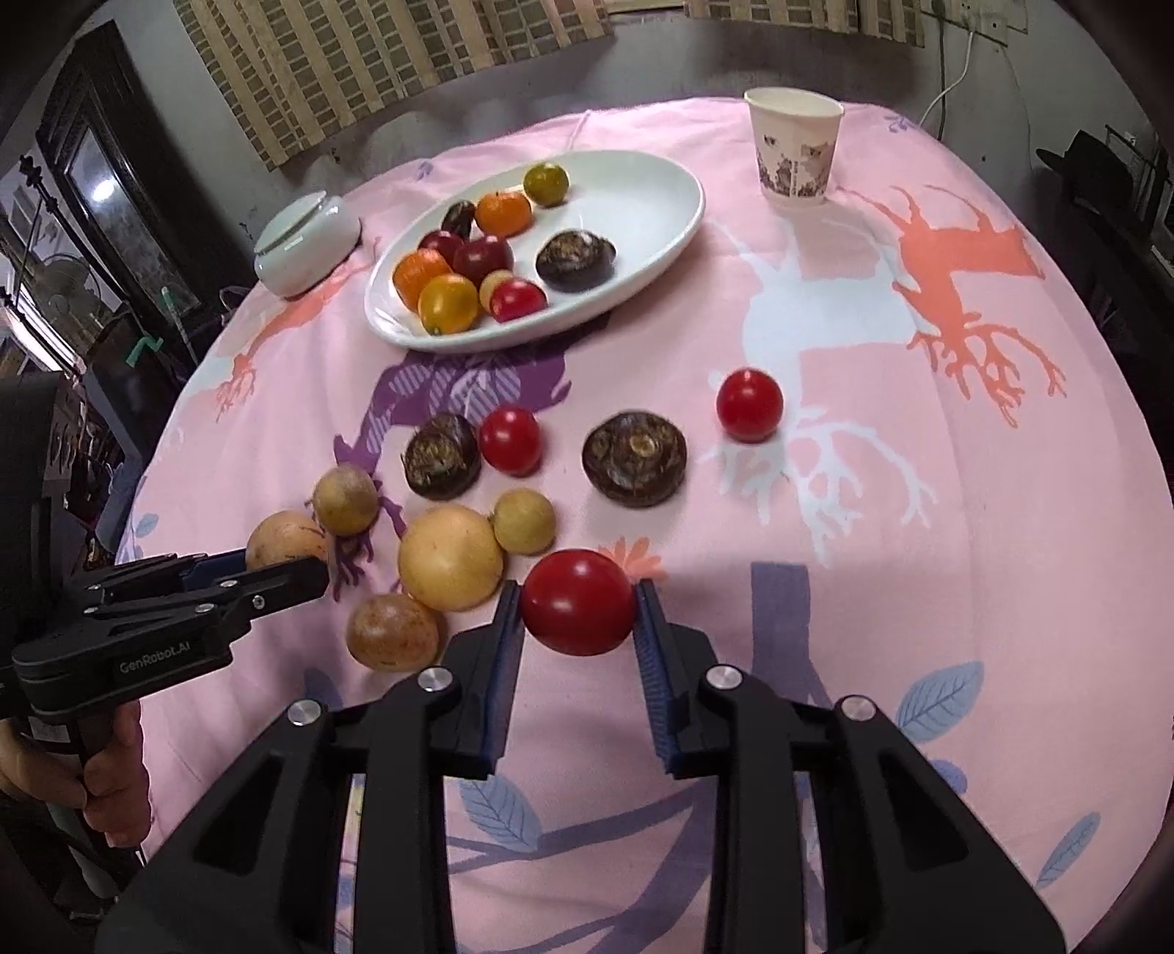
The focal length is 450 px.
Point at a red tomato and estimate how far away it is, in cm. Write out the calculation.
Pixel: (578, 601)
Endpoints: (520, 603), (635, 603)
Span in pixels = 635 - 520 = 115 px
True span ~ 2.9 cm
Depth = focal length * true span / span in pixels = 450 * 2.9 / 115 = 11.3 cm
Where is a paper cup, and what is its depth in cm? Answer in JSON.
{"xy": [795, 150], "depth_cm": 22.0}
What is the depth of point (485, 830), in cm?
14.0
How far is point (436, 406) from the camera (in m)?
0.25
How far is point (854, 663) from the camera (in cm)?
13.7
